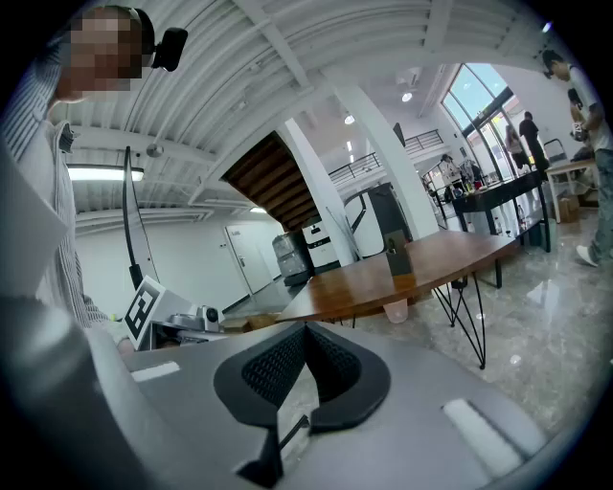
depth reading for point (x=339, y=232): 1.64 m
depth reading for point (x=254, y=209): 3.90 m
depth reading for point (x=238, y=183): 2.45 m
